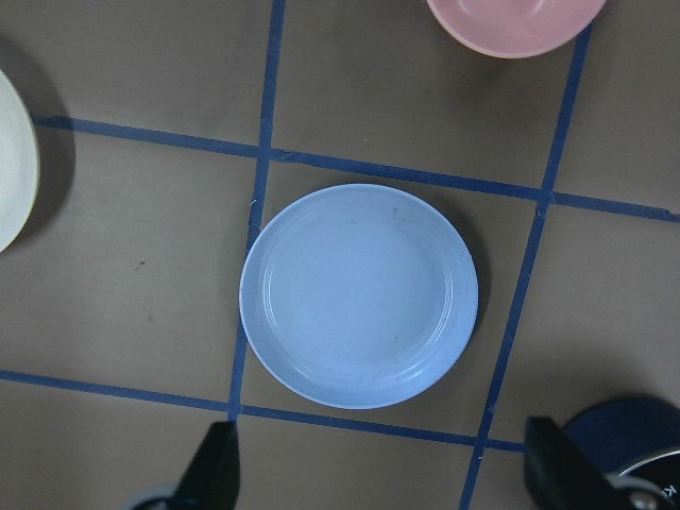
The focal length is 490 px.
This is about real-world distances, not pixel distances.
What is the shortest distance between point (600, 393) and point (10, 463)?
1.905 ft

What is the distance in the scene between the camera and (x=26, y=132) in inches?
15.16

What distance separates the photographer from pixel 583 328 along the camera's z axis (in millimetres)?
447

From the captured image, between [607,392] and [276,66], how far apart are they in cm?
41.6

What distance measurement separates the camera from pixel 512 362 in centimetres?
45.6

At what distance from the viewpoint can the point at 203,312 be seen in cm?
44.9

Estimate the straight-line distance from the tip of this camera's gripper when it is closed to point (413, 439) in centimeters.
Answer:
34.5

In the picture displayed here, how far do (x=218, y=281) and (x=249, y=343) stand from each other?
0.214ft

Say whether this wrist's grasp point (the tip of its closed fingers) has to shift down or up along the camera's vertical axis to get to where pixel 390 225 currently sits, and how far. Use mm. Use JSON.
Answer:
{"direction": "up", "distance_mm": 83}

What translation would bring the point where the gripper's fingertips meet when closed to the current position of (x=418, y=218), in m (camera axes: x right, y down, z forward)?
(0.052, -0.088, 0.253)

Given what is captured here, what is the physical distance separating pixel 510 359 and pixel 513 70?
252mm

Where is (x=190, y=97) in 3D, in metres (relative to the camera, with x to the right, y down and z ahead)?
(-0.123, -0.128, 0.402)

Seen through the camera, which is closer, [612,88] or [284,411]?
[612,88]

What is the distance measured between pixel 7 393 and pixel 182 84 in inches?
13.34

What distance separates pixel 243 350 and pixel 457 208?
0.231 metres

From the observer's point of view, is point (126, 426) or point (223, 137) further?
point (126, 426)

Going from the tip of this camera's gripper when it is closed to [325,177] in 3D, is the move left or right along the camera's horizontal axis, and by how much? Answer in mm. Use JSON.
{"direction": "left", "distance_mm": 26}

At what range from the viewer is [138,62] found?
1.297 ft

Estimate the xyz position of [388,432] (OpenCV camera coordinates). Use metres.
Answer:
(0.044, 0.172, 0.477)

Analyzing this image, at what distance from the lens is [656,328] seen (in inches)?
17.56

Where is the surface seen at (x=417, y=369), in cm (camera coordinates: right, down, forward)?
(6.8, 10.4, 44.8)

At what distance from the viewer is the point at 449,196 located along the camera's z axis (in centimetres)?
42.0

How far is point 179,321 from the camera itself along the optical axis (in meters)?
0.451

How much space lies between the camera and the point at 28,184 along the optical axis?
15.67 inches

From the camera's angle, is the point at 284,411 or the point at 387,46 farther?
the point at 284,411
